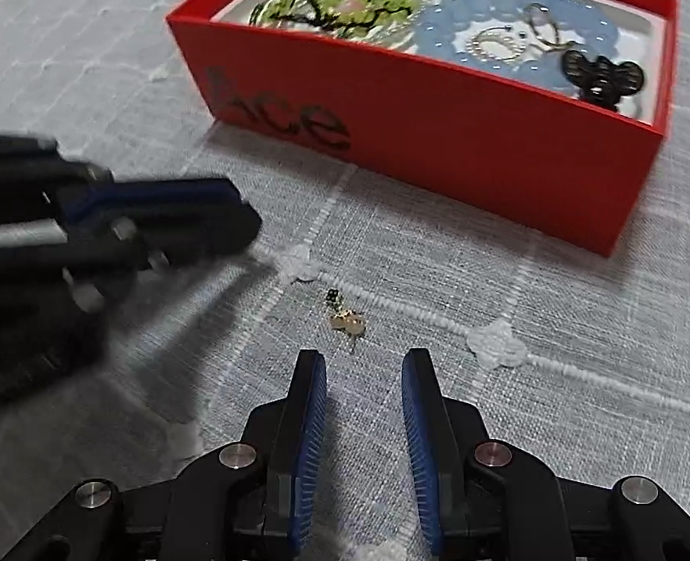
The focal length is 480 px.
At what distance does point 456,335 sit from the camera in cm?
13.9

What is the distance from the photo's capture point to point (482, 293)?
142 mm

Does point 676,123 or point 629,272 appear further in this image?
point 676,123

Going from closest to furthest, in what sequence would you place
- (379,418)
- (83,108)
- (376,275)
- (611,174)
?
(611,174) < (379,418) < (376,275) < (83,108)

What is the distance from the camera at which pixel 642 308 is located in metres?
0.128

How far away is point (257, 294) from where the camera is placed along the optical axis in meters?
0.160

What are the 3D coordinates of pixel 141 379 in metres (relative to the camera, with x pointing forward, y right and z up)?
(0.151, -0.069, -0.034)

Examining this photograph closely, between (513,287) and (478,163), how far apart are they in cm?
3.9

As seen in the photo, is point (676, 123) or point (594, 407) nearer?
point (594, 407)

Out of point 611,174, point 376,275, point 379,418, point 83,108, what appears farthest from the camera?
point 83,108

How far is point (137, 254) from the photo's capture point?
110 mm

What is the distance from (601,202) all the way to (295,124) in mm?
114

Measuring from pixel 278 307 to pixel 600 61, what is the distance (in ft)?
0.411

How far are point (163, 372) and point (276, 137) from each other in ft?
0.340

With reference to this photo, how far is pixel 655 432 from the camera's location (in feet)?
0.360

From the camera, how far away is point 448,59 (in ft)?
0.457

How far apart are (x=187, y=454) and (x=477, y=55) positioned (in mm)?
154

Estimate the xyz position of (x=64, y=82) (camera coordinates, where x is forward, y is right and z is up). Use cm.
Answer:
(26.8, -19.3, 12.9)

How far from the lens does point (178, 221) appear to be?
12.9cm

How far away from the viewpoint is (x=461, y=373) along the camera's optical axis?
0.134 m

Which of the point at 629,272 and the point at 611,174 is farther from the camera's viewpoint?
the point at 629,272

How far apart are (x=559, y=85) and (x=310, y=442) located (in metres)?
0.116

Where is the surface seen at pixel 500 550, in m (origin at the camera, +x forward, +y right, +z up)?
(0.063, 0.023, -0.042)
